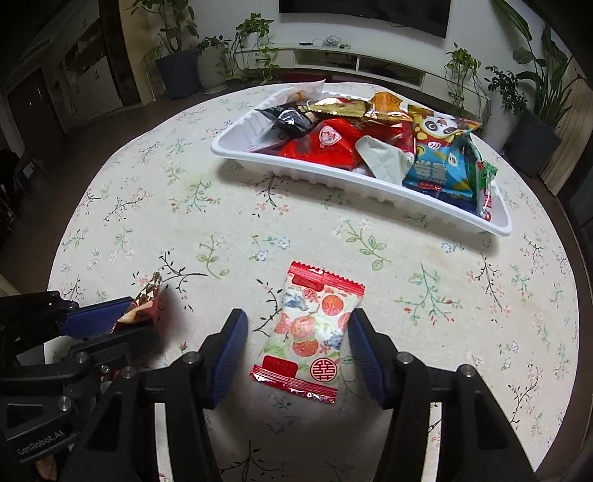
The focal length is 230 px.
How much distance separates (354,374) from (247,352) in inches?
2.43

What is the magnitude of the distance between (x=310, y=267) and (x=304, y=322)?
0.038m

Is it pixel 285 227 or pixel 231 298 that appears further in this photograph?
pixel 285 227

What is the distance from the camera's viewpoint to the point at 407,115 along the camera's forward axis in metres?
0.155

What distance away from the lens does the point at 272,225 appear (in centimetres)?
16.6

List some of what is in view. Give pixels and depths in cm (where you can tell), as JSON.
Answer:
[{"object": "white tray", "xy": [334, 174], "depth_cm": 15.3}, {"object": "white-and-red fruit-print packet", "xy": [311, 330], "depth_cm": 10.6}, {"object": "low white shelf", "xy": [352, 63]}]

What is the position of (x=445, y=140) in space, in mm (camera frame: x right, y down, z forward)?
(126, -99, 143)

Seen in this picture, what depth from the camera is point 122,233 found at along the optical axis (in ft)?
0.553

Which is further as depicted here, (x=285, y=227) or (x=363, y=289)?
(x=285, y=227)

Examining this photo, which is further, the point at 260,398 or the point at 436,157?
the point at 436,157

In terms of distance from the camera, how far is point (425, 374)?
0.195 ft

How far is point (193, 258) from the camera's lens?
152 mm

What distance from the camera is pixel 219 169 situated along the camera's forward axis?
20.7 centimetres

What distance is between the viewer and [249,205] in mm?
177

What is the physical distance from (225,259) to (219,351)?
0.264 feet

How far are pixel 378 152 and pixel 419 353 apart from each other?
0.467 ft

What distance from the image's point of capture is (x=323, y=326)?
4.22 inches

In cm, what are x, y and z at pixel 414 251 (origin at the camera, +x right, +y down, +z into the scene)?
(8.6, -0.4, 15.0)
